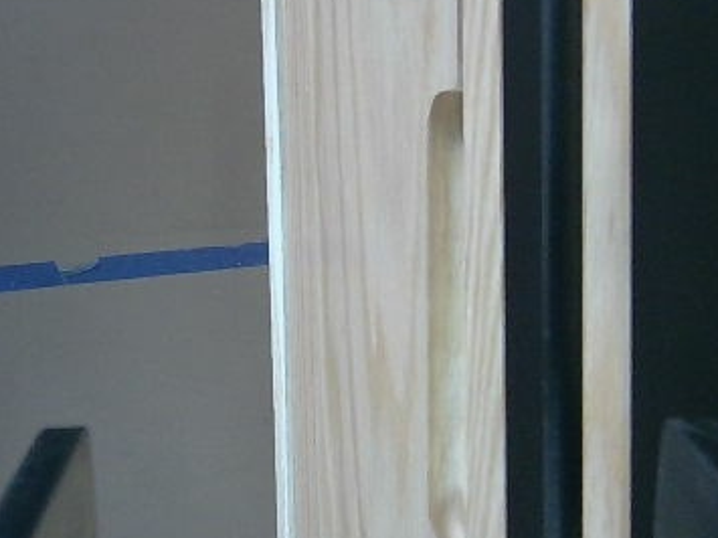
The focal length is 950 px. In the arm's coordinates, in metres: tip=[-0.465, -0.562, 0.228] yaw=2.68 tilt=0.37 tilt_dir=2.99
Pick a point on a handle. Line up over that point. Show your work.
Handle: at (543, 350)
Where the gripper would land: (153, 276)
Gap right in the picture ≈ 0.015 m
Gap up in the picture ≈ 0.022 m, after correcting for the viewing angle (in raw pixels, the point is below the landing spot)
Picture right, in the arm's axes = (cos(yaw), sin(yaw)) = (cos(2.68), sin(2.68)) = (-0.895, 0.445)
Picture up, in the arm's axes = (-sin(yaw), cos(yaw)) = (-0.445, -0.895)
Move = gap right · picture right + gap up · picture up = 0.015 · (-0.895, 0.445) + 0.022 · (-0.445, -0.895) = (-0.023, -0.013) m
Target = tip + move = (-0.465, -0.562) + (-0.023, -0.013) = (-0.488, -0.575) m
Distance to move = √((-0.023)² + (-0.013)²) = 0.026 m
Lined up before moving (within 0.02 m)? 0.026 ≥ 0.02, so no
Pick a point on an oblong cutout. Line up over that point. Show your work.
Oblong cutout: at (445, 330)
Where the gripper would land: (153, 276)
Gap right in the picture ≈ 0.054 m
Gap up in the picture ≈ 0.002 m
Picture right, in the arm's axes = (cos(yaw), sin(yaw)) = (cos(2.68), sin(2.68)) = (-0.895, 0.445)
Picture up, in the arm's axes = (-sin(yaw), cos(yaw)) = (-0.445, -0.895)
Move = gap right · picture right + gap up · picture up = 0.054 · (-0.895, 0.445) + 0.002 · (-0.445, -0.895) = (-0.049, 0.022) m
Target = tip + move = (-0.465, -0.562) + (-0.049, 0.022) = (-0.514, -0.540) m
Distance to move = √((-0.049)² + 0.022²) = 0.054 m
Lined up before moving (within 0.02 m)? 0.054 ≥ 0.02, so no
